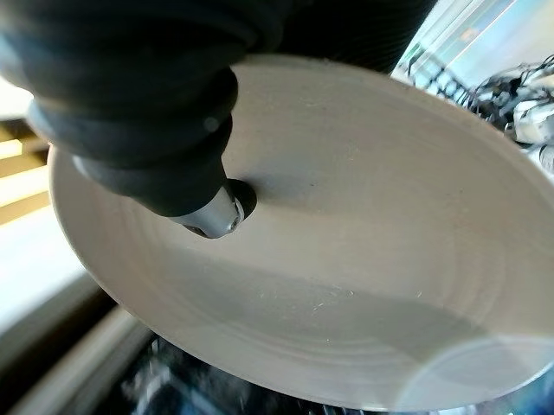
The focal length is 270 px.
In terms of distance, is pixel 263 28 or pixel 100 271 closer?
pixel 263 28

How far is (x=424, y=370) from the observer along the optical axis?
12.7 centimetres

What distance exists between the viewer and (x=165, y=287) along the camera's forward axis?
6.60 inches

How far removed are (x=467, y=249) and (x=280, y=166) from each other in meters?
0.070

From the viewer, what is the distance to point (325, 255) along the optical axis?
130 millimetres

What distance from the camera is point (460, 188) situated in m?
0.077

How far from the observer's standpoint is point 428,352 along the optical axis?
0.124 meters

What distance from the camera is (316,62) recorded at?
0.061 metres

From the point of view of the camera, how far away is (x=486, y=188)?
7.2 cm

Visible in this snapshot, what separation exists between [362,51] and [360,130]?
2.1 centimetres

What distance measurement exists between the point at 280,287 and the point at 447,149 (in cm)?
11.1

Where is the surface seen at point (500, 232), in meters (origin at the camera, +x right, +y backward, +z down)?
(0.069, -0.080, 0.003)

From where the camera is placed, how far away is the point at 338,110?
70 mm

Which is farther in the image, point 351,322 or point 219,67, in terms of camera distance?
point 351,322

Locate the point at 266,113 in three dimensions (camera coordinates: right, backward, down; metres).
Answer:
(0.001, -0.083, -0.033)

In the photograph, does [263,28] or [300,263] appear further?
[300,263]

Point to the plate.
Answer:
[346,251]

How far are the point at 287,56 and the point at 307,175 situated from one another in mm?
44
